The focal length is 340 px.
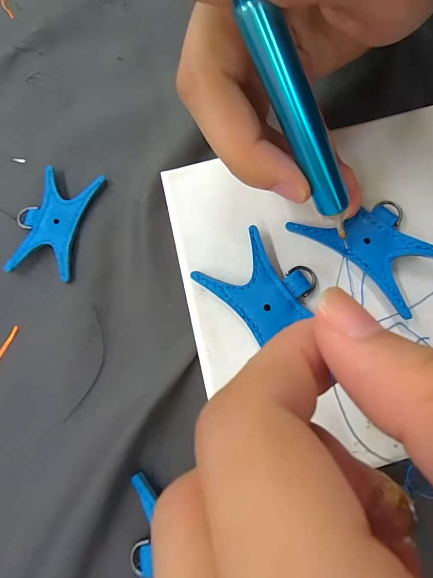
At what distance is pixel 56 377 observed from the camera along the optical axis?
5.99 inches

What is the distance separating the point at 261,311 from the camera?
115 mm

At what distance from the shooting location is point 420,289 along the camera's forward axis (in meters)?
0.11

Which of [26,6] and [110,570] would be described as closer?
[110,570]

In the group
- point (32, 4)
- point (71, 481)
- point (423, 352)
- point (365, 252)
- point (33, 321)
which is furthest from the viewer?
point (32, 4)

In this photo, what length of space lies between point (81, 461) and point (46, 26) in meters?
0.22

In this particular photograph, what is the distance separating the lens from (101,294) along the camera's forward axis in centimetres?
15.4

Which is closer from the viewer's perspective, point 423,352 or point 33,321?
point 423,352

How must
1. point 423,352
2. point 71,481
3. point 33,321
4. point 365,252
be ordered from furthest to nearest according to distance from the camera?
point 33,321 > point 71,481 > point 365,252 > point 423,352

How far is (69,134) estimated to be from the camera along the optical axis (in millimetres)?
169

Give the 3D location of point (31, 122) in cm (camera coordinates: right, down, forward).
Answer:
(-9.4, -8.7, 17.5)

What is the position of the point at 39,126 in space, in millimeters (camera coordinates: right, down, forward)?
(-89, -84, 173)

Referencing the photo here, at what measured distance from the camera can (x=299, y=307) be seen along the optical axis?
0.11 metres

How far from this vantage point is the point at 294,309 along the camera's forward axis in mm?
113

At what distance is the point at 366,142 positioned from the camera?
123 millimetres

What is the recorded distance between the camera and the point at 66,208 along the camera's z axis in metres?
0.16

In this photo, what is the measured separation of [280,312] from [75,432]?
9.0cm

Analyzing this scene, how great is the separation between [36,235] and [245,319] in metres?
0.10

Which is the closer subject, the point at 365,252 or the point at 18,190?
the point at 365,252

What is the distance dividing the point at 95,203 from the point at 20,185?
0.04 metres

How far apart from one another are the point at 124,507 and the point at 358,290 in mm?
113

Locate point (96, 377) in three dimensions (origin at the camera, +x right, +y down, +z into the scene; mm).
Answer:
(-46, 33, 148)

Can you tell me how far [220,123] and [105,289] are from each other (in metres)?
0.09
